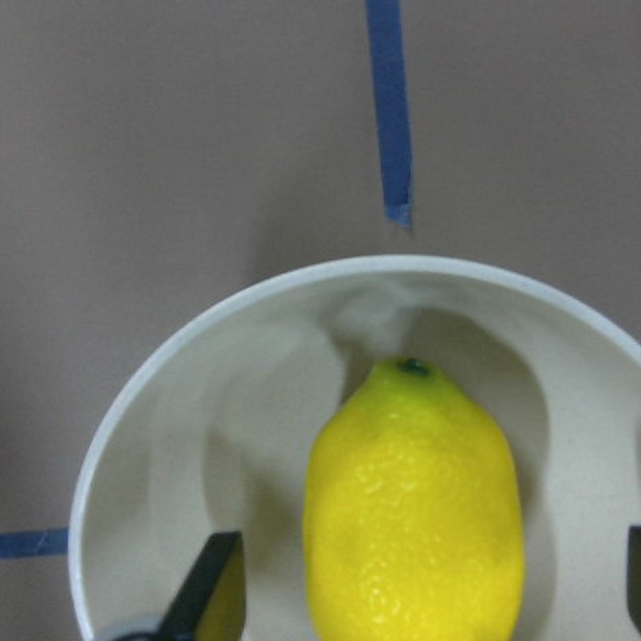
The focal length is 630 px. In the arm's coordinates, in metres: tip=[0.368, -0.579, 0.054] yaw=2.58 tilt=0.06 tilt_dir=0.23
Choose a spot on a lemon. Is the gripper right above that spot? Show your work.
Lemon: pixel (414, 533)
Spot straight below the gripper: (432, 546)
Gap right in the image ≈ -0.005 m
Gap up in the image ≈ 0.008 m
Image right, in the arm's axes = (cos(yaw), sin(yaw)) = (cos(2.58), sin(2.58)) = (-0.846, 0.533)
Image up, in the arm's axes = (-sin(yaw), cos(yaw)) = (-0.533, -0.846)
Move = gap right * image right + gap up * image up = -0.005 * (-0.846, 0.533) + 0.008 * (-0.533, -0.846) = (0.000, -0.009) m
New position = tip + move = (0.368, -0.579) + (0.000, -0.009) = (0.368, -0.588) m
Length of the move = sqrt(0.000^2 + (-0.009)^2) = 0.009 m
Lined up (within 0.02 m)? 0.009 < 0.02, so yes
